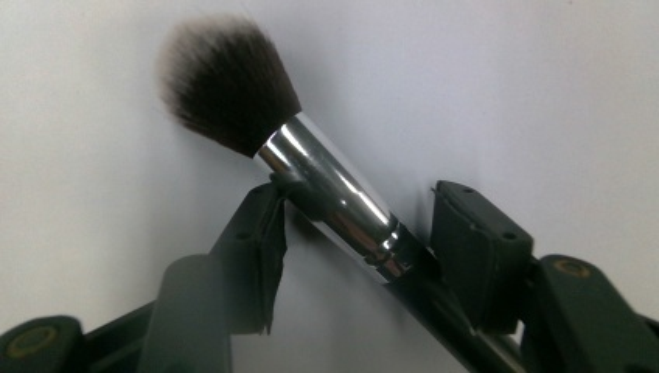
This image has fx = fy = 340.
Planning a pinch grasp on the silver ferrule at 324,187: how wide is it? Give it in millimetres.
15 millimetres

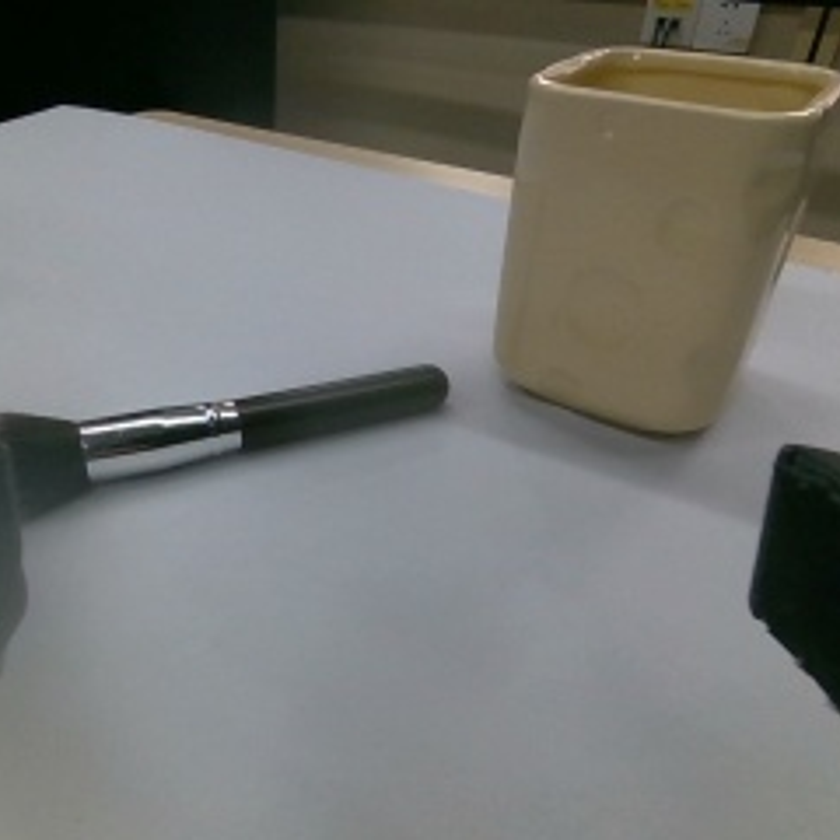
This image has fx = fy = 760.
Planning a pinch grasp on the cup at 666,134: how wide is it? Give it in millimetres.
82 millimetres

